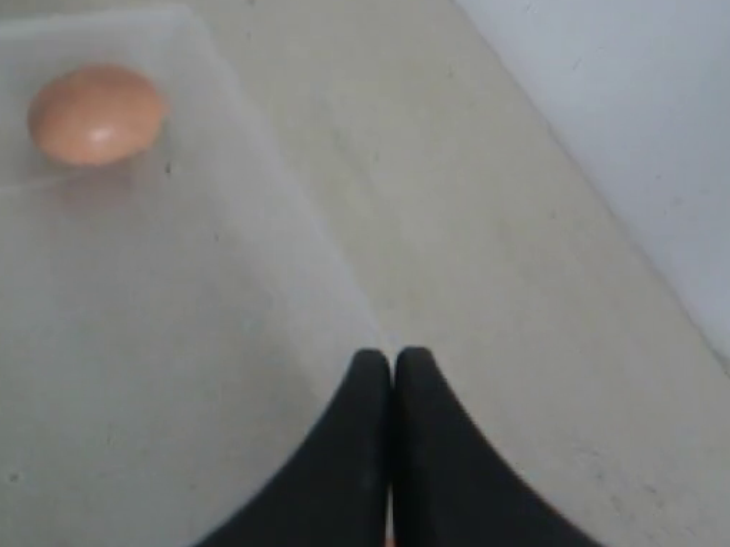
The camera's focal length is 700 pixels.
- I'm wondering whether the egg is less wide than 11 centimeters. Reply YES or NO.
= YES
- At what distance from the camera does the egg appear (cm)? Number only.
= 29.7
